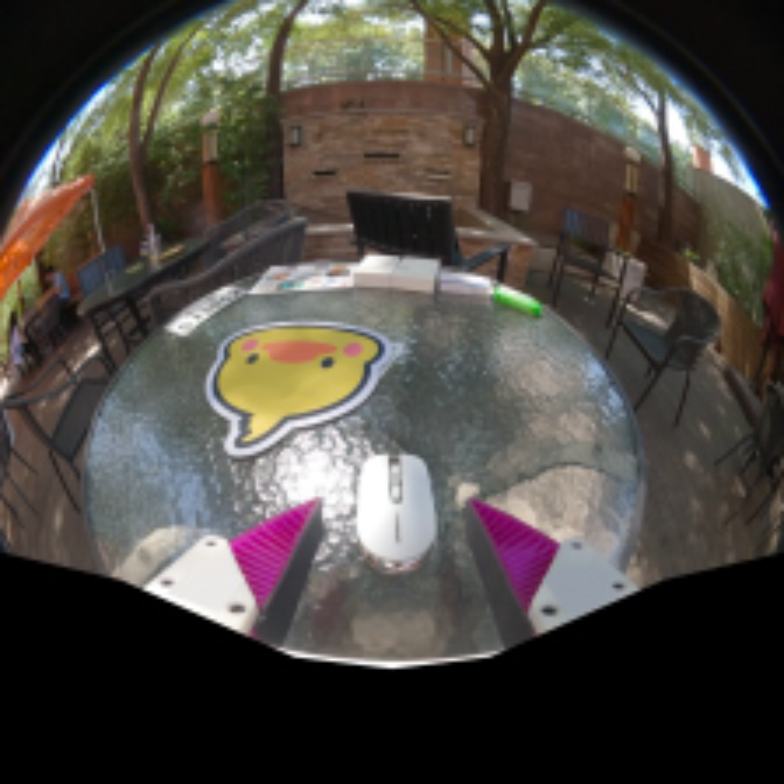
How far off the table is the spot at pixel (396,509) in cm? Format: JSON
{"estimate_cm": 2.3}
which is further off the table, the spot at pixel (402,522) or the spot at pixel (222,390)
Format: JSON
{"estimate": "spot at pixel (402,522)"}
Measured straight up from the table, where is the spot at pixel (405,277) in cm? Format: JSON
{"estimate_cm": 2.3}
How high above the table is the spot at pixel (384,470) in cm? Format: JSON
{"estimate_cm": 1.9}
